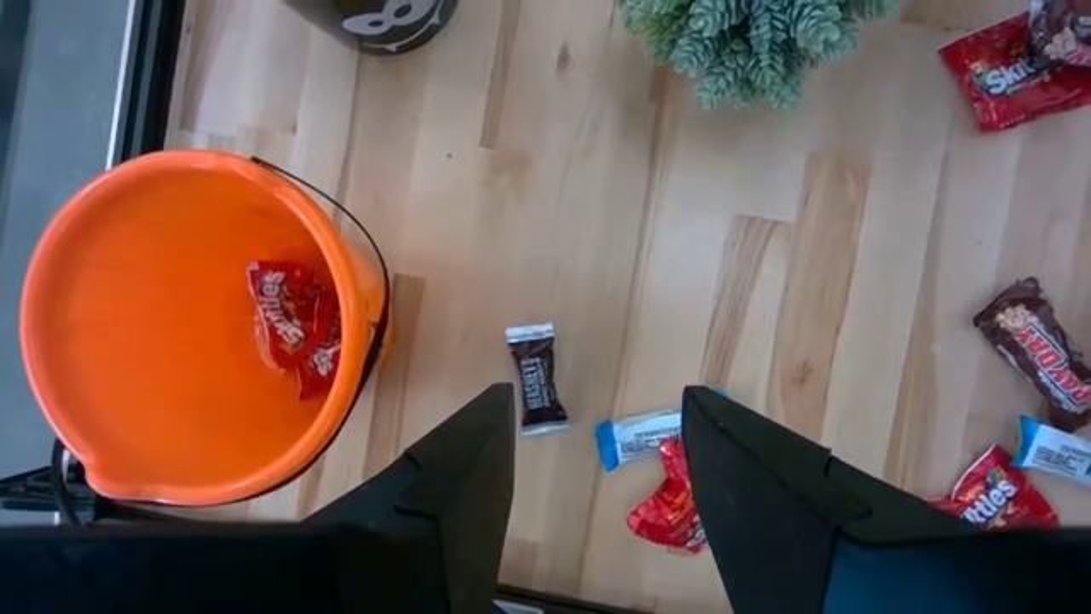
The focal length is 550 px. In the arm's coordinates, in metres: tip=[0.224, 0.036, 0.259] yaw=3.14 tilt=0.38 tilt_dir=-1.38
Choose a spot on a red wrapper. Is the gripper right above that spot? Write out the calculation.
Red wrapper: at (665, 521)
Going straight down, the gripper lands at: (597, 350)
Offset right in the picture ≈ 0.043 m
Offset up in the picture ≈ -0.110 m
Picture right, in the arm's axes = (cos(yaw), sin(yaw)) = (cos(3.14), sin(3.14)) = (-1.000, 0.002)
Picture up, in the arm's axes = (-sin(yaw), cos(yaw)) = (-0.002, -1.000)
Move = offset right × picture right + offset up × picture up = 0.043 × (-1.000, 0.002) + (-0.110) × (-0.002, -1.000) = (-0.043, 0.110) m
Target = tip + move = (0.224, 0.036) + (-0.043, 0.110) = (0.181, 0.146) m
Length of the move = √((-0.043)² + 0.110²) = 0.118 m
Lined up (within 0.02 m)? 0.118 ≥ 0.02, so no
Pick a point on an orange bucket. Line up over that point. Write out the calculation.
Orange bucket: at (188, 427)
Going straight down, the gripper lands at: (597, 350)
Offset right in the picture ≈ -0.225 m
Offset up in the picture ≈ -0.037 m
Picture right, in the arm's axes = (cos(yaw), sin(yaw)) = (cos(3.14), sin(3.14)) = (-1.000, 0.002)
Picture up, in the arm's axes = (-sin(yaw), cos(yaw)) = (-0.002, -1.000)
Move = offset right × picture right + offset up × picture up = -0.225 × (-1.000, 0.002) + (-0.037) × (-0.002, -1.000) = (0.225, 0.037) m
Target = tip + move = (0.224, 0.036) + (0.225, 0.037) = (0.449, 0.073) m
Length of the move = √(0.225² + 0.037²) = 0.228 m
Lined up already (within 0.02 m)? 0.228 ≥ 0.02, so no
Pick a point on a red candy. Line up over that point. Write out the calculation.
Red candy: at (1020, 87)
Going straight down, the gripper lands at: (597, 350)
Offset right in the picture ≈ 0.270 m
Offset up in the picture ≈ 0.166 m
Picture right, in the arm's axes = (cos(yaw), sin(yaw)) = (cos(3.14), sin(3.14)) = (-1.000, 0.002)
Picture up, in the arm's axes = (-sin(yaw), cos(yaw)) = (-0.002, -1.000)
Move = offset right × picture right + offset up × picture up = 0.270 × (-1.000, 0.002) + 0.166 × (-0.002, -1.000) = (-0.270, -0.165) m
Target = tip + move = (0.224, 0.036) + (-0.270, -0.165) = (-0.046, -0.129) m
Length of the move = √((-0.270)² + (-0.165)²) = 0.316 m
Lined up already (within 0.02 m)? 0.316 ≥ 0.02, so no
